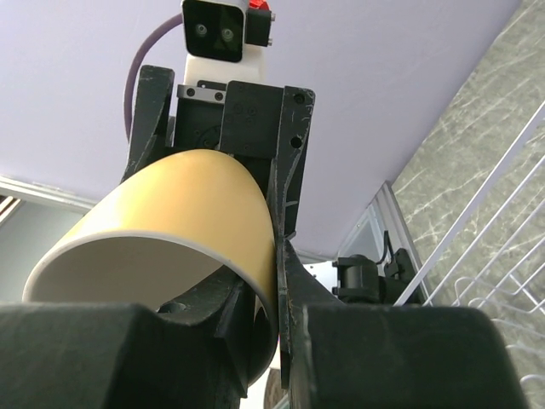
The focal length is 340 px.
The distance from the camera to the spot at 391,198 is 738 millimetres.
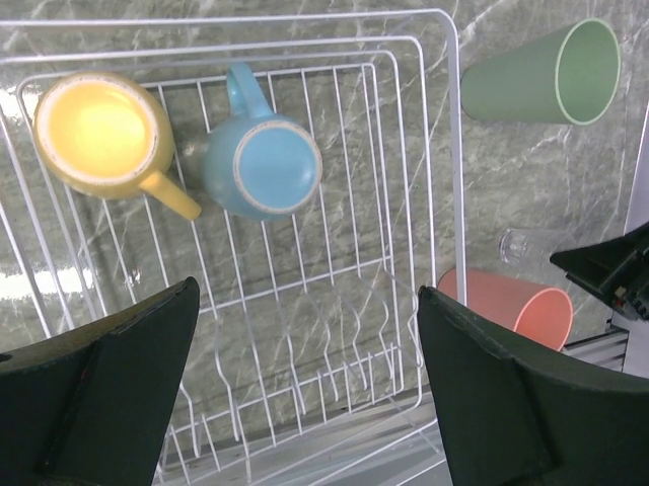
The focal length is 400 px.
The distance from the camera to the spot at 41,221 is 306 millimetres.
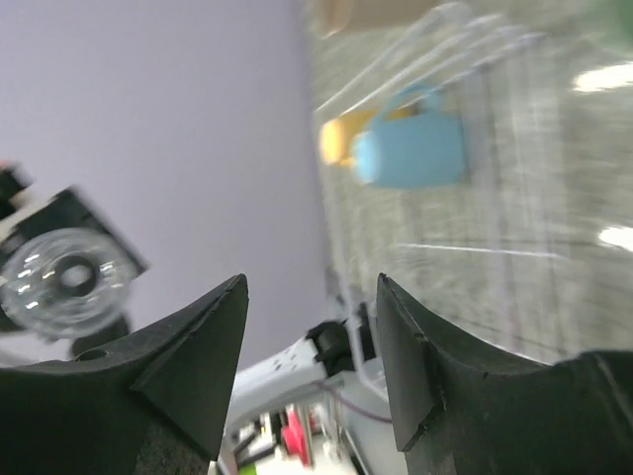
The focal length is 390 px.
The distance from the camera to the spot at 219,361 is 108 millimetres.
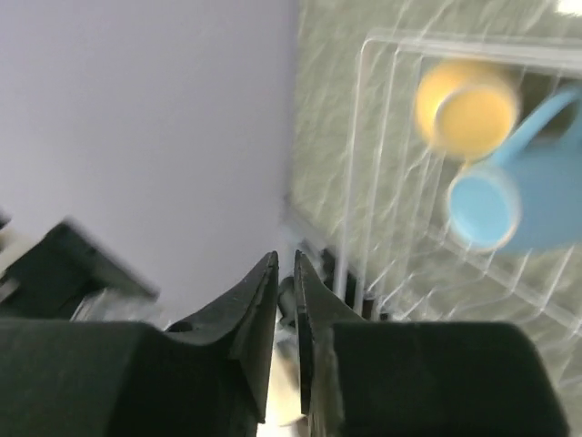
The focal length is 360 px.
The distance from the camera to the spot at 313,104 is 650 millimetres.
